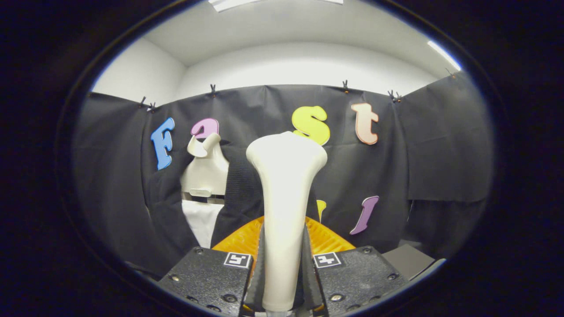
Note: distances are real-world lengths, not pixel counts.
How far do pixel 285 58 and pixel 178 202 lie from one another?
1.083 meters

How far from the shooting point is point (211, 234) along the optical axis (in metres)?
0.190

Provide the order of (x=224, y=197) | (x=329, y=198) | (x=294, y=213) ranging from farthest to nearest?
(x=329, y=198) > (x=224, y=197) > (x=294, y=213)

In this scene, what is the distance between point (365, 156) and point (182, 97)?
1270 millimetres

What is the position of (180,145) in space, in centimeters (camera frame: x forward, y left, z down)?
(66.3, 62.3, -10.7)

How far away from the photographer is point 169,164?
21.1 centimetres

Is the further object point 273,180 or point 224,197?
point 224,197

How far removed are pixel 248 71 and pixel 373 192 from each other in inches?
45.28

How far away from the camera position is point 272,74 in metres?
0.724

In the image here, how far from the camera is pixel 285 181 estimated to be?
4.77 inches

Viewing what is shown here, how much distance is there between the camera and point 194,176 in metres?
0.226

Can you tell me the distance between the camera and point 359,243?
66.3 centimetres

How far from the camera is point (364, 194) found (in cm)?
66.5

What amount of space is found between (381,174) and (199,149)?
0.843m

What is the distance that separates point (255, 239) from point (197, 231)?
196 mm

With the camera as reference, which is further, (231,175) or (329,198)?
(329,198)

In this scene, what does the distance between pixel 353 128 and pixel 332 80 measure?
1.251 ft

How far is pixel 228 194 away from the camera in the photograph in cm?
20.0

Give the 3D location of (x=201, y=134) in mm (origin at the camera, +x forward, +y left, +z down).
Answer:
(679, 475, -169)

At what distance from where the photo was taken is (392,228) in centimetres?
63.9

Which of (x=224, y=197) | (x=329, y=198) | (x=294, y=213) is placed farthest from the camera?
(x=329, y=198)

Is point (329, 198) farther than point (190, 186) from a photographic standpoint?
Yes

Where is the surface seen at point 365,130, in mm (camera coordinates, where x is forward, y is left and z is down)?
(671, -433, -190)
